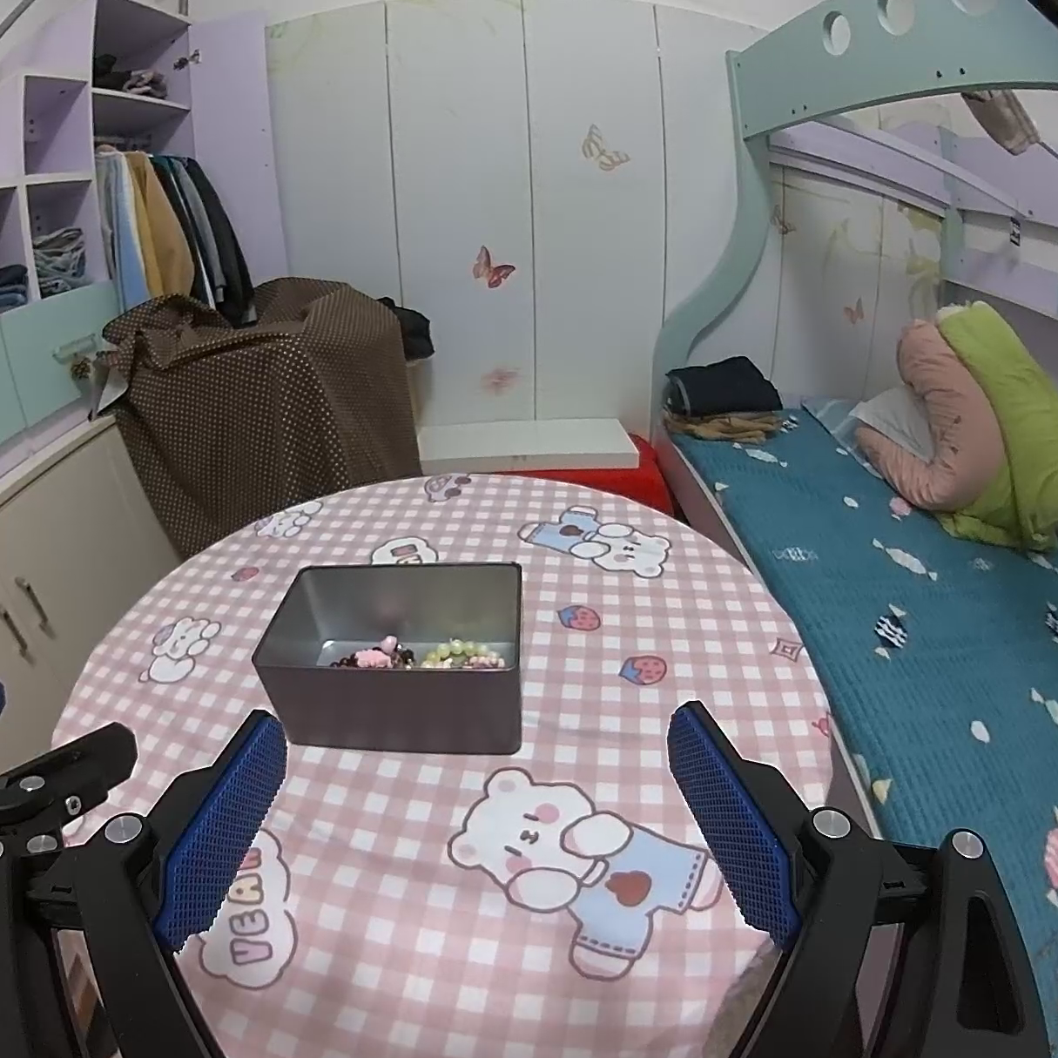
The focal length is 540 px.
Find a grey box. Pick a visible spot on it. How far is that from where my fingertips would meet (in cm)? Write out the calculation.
Where the fingertips would meet: pixel (478, 724), depth ~ 12.9 cm
Grey box: pixel (333, 612), depth ~ 35.7 cm
Ahead = object depth - fingertip depth = 35.7 - 12.9 = 22.8 cm
Right of the fingertips ~ -9.7 cm
Down from the fingertips ~ -1.2 cm
Distance = sqrt(ahead**2 + right**2 + down**2) = sqrt(22.8**2 + (-9.7)**2 + (-1.2)**2) = 24.8 cm
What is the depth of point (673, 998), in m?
0.167
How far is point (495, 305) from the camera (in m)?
1.482
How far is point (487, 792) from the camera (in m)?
0.274
